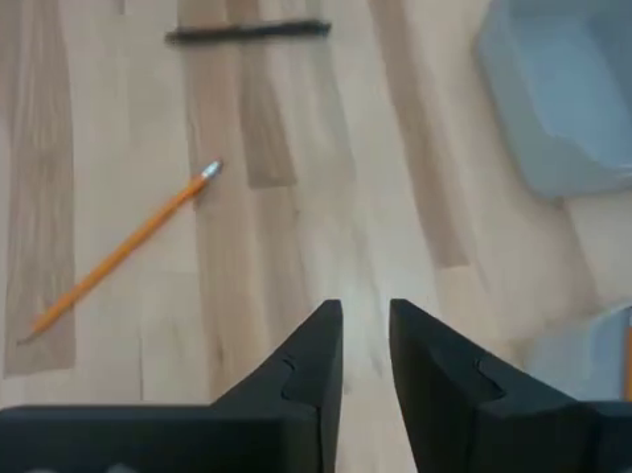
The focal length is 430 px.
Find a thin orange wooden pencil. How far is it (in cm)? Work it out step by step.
Position in the image: (139, 237)
Edges: (21, 343), (220, 163)
Apparent span = √((220 − 21)² + (343 − 163)²) = 268 px
True span ≈ 18.8 cm
Distance from the camera = focal length × true span ÷ apparent span = 430 × 18.8 ÷ 268 = 30.2 cm
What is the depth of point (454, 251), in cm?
34.0
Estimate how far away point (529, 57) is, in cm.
39.9
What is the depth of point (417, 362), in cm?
8.1
